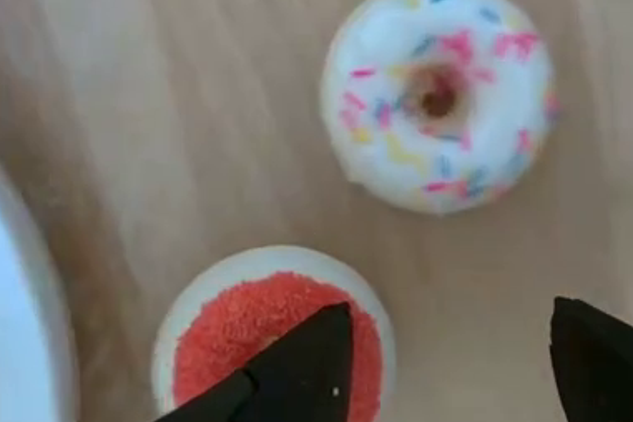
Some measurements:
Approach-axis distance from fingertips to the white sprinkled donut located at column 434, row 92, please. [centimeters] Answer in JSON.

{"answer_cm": 2}

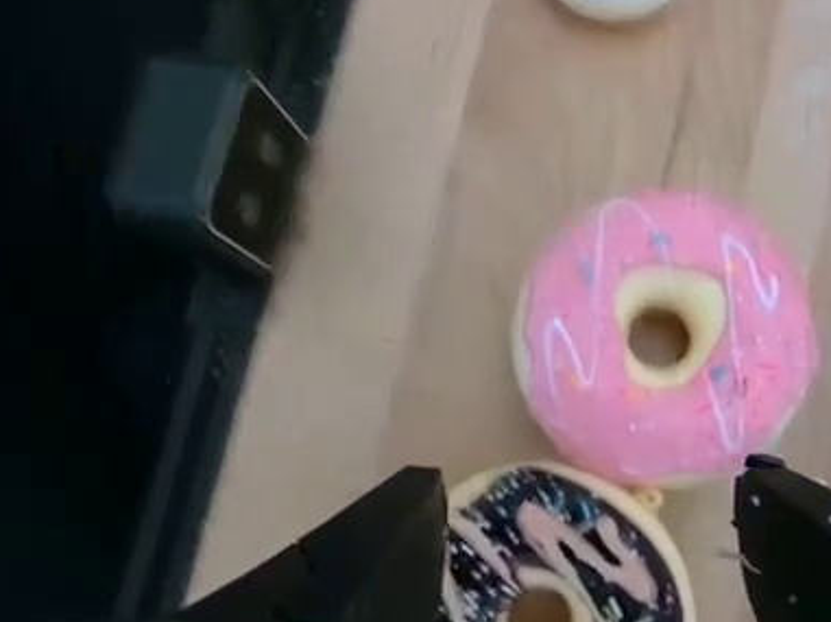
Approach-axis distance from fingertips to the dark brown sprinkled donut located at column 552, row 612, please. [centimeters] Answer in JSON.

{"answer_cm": 5}

